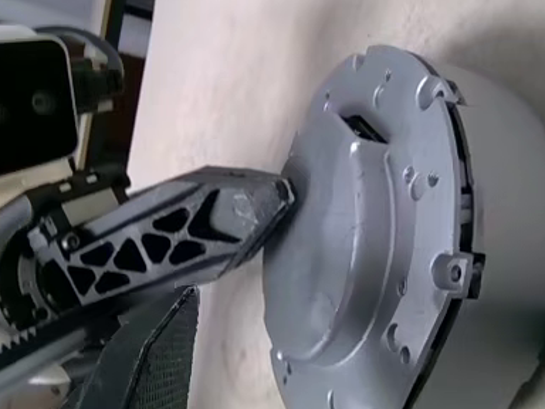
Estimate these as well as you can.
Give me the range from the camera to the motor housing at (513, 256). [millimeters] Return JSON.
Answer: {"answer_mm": 82}
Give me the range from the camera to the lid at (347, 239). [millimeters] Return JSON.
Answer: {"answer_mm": 104}
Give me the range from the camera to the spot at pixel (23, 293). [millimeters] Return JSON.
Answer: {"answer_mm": 183}
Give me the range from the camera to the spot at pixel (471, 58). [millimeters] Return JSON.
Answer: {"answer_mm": 139}
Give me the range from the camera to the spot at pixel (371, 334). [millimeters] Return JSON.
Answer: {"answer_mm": 99}
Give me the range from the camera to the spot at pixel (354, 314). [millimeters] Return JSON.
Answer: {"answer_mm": 101}
